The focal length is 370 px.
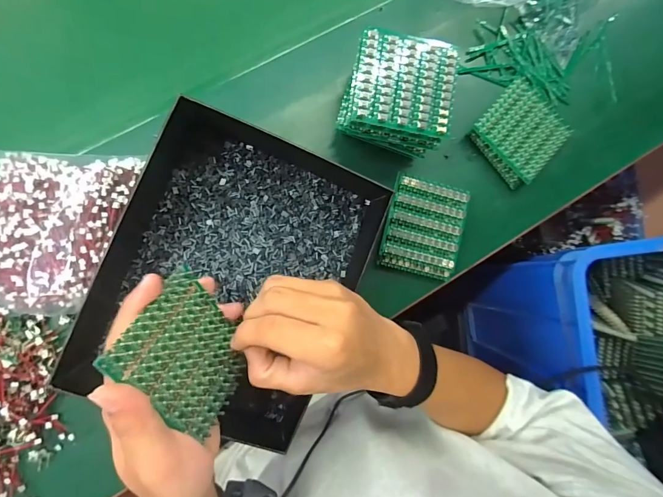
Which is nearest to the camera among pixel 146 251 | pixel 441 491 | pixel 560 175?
pixel 441 491

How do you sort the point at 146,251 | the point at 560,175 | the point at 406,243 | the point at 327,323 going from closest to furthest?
the point at 327,323 < the point at 146,251 < the point at 406,243 < the point at 560,175

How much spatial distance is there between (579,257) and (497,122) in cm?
23.3

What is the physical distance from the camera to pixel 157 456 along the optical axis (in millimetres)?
196

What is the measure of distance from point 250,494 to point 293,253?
0.194 m

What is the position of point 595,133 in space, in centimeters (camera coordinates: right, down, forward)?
(33.4, -14.6, 45.6)

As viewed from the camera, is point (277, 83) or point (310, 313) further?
point (277, 83)

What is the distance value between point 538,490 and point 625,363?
0.513 m

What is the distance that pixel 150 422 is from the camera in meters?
0.195

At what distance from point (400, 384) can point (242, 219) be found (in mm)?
191

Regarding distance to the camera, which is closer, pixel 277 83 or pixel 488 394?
pixel 488 394

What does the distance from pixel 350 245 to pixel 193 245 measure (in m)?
0.140

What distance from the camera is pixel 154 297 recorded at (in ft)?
0.736

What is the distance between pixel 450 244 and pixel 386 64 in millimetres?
184

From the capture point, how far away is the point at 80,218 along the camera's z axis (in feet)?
1.019

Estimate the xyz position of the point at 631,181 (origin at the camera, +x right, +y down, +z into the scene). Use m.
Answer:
(0.687, -0.154, 0.822)

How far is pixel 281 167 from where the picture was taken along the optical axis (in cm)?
33.9

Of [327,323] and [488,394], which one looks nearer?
[327,323]

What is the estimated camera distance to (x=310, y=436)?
1.404 feet

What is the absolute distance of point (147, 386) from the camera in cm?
21.0

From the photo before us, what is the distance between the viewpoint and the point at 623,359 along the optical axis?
2.038 feet

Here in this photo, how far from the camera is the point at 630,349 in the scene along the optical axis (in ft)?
2.007

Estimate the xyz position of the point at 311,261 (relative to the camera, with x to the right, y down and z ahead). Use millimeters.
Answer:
(-18, 12, 334)
